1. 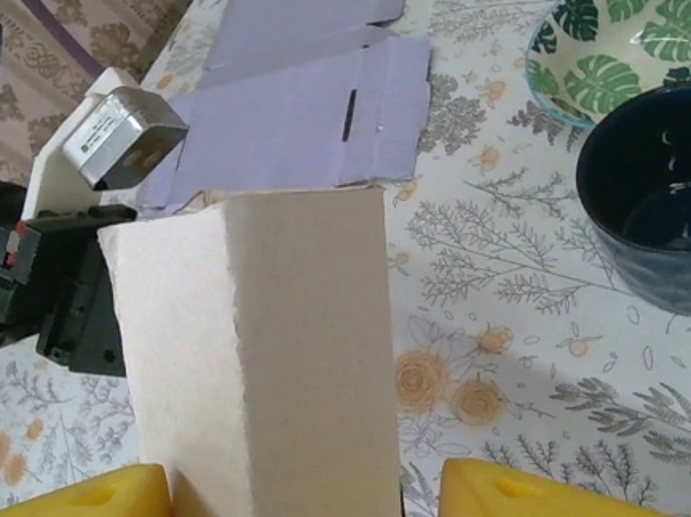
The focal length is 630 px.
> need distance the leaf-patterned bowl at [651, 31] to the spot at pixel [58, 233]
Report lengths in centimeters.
As the crow flies, the leaf-patterned bowl at [651, 31] to the spot at pixel [58, 233] is 37.0 cm.
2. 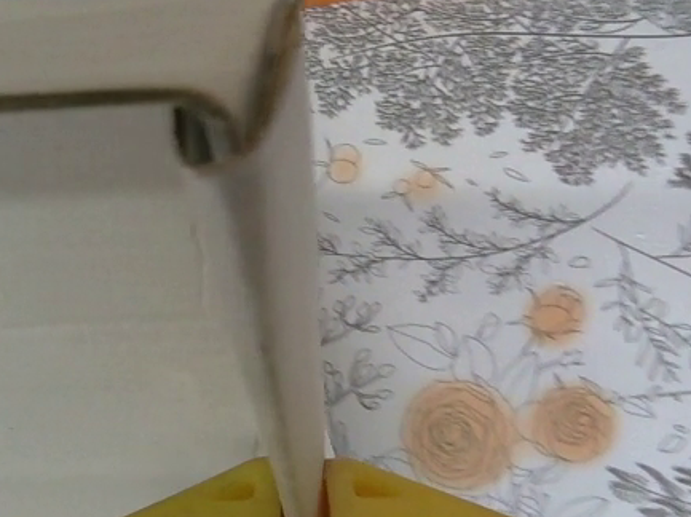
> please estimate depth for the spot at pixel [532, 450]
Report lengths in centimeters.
The range from the camera to the spot at pixel [532, 450] is 22.6 cm.
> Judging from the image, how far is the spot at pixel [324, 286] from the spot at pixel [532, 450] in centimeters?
A string stretched from the spot at pixel [324, 286] to the spot at pixel [532, 450] would measure 9.4 cm.
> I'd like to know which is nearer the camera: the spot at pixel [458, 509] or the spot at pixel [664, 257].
Of the spot at pixel [458, 509] and the spot at pixel [664, 257], the one in front from the camera's view is the spot at pixel [458, 509].
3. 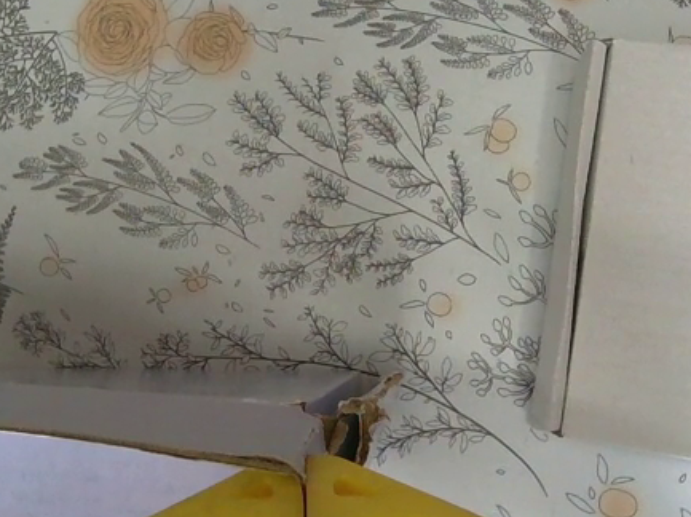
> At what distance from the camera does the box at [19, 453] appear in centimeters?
Measured from the camera, the box at [19, 453] is 9.2 cm away.
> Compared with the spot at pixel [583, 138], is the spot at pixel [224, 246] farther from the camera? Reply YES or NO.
YES.
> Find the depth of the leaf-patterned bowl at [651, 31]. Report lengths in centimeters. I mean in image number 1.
The leaf-patterned bowl at [651, 31] is at a depth of 40.1 cm.
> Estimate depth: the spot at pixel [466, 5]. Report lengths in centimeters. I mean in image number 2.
The spot at pixel [466, 5] lies at roughly 24.0 cm from the camera.
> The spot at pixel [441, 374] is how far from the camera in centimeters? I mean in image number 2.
The distance from the camera to the spot at pixel [441, 374] comes out to 22.7 cm.
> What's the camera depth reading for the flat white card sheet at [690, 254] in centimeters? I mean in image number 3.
The flat white card sheet at [690, 254] is at a depth of 20.1 cm.
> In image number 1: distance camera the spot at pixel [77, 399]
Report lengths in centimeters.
The spot at pixel [77, 399] has a depth from the camera of 55.0 cm.
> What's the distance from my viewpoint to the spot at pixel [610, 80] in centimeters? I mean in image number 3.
The distance from the camera to the spot at pixel [610, 80] comes out to 20.6 cm.
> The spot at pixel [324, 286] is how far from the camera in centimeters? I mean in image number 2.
The depth at the spot at pixel [324, 286] is 22.9 cm.
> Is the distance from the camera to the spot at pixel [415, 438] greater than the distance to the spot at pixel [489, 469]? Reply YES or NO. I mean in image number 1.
YES.
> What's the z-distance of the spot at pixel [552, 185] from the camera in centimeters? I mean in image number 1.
Relative to the camera, the spot at pixel [552, 185] sits at a depth of 40.9 cm.
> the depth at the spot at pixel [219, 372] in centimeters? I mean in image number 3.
From where the picture was taken, the spot at pixel [219, 372] is about 24.3 cm away.
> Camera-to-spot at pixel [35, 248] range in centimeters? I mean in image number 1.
The z-distance from the camera to the spot at pixel [35, 248] is 24.0 cm.
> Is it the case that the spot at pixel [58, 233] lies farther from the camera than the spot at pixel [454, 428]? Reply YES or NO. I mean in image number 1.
NO.
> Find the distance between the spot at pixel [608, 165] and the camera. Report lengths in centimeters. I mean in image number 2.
The distance between the lens and the spot at pixel [608, 165] is 23.6 cm.
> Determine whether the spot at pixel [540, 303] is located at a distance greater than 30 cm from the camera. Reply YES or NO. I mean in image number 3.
NO.
